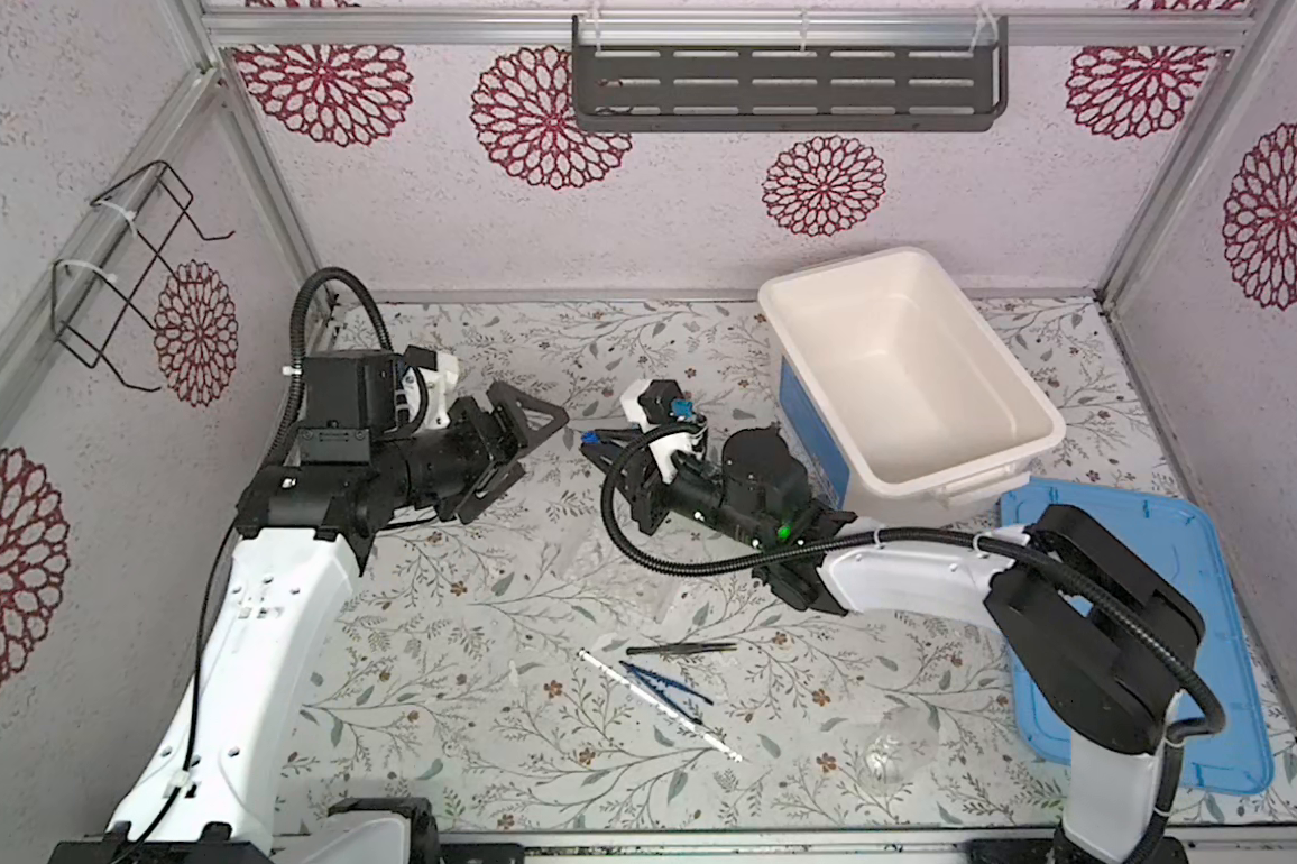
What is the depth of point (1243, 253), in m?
1.01
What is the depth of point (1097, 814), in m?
0.62
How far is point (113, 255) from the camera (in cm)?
78.1
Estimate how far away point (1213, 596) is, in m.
0.94
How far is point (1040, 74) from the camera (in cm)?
102.3
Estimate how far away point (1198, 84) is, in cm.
102.7
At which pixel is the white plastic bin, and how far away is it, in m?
(910, 406), 1.117 m
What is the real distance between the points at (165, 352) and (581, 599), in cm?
53.3
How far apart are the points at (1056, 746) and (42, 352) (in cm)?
99.4
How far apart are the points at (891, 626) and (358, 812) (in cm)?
55.6
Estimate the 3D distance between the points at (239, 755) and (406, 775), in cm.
45.1
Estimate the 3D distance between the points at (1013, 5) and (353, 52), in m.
0.77
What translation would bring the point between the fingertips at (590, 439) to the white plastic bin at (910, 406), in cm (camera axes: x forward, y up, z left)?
29.5, 2.1, -39.5
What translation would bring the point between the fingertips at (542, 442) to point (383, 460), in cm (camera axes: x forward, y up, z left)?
-14.7, -0.2, 9.5
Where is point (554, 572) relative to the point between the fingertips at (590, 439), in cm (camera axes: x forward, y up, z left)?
13.7, -16.4, 5.6
